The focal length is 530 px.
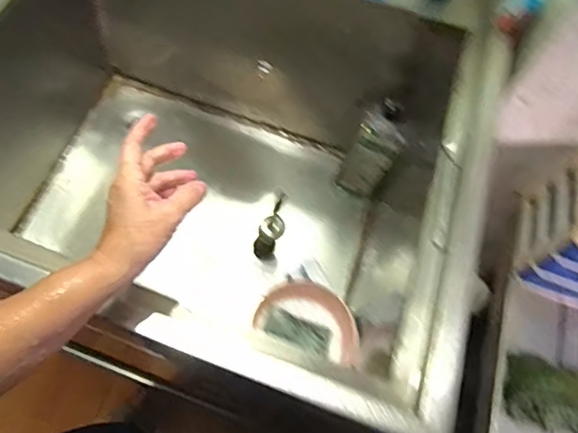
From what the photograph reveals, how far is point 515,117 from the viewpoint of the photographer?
2.464 feet

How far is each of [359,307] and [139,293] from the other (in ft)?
1.76

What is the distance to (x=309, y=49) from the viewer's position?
1.02m

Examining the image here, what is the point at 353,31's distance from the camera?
978 millimetres

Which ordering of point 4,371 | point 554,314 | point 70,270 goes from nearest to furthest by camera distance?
point 4,371 → point 70,270 → point 554,314

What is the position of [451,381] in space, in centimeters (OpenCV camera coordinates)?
(14.7, 15.1, 51.2)

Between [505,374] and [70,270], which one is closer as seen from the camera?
[70,270]

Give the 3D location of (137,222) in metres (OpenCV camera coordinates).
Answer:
(-0.129, 0.005, 0.432)

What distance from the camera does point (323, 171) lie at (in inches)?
41.75

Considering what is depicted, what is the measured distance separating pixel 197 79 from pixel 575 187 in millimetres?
723

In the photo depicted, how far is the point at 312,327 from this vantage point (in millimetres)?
781

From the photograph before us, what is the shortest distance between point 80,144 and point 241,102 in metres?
0.35

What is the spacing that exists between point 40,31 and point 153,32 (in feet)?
0.84

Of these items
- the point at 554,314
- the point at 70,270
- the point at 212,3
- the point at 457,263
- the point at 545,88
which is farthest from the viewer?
the point at 212,3

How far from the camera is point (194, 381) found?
1.19 meters

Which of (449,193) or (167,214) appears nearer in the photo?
(167,214)

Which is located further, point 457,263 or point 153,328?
point 457,263

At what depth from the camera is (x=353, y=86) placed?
1.05 metres

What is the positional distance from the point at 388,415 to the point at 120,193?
30.9 centimetres

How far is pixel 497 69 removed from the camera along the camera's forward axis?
26.85 inches

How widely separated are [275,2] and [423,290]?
0.62 meters

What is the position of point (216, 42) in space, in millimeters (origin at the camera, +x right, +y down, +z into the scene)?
(-148, -351, 1036)

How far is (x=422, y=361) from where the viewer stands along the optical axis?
1.757 ft
